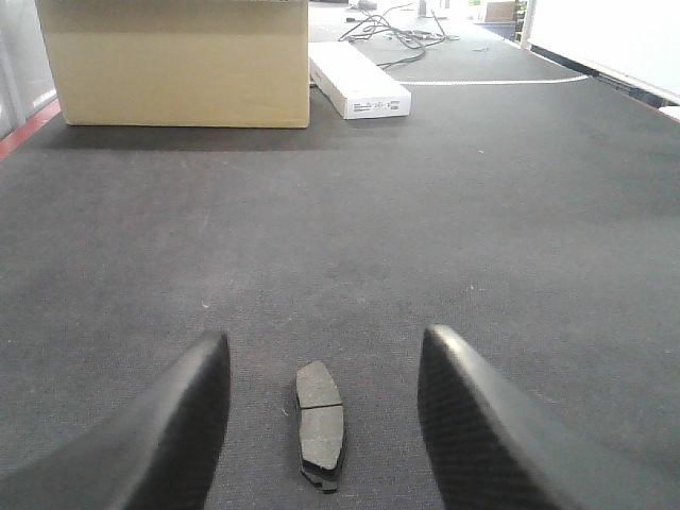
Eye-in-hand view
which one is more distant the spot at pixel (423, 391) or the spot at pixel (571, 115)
The spot at pixel (571, 115).
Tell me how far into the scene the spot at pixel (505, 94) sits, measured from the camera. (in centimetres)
About 124.5 centimeters.
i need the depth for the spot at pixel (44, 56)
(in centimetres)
About 111.8 centimeters.
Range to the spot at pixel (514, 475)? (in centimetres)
About 7.3 centimeters.
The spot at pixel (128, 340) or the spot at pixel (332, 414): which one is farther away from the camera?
The spot at pixel (128, 340).
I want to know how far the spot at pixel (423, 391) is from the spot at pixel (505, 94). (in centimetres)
About 125.0 centimeters.
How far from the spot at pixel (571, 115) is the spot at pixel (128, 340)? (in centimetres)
About 99.2 centimeters.
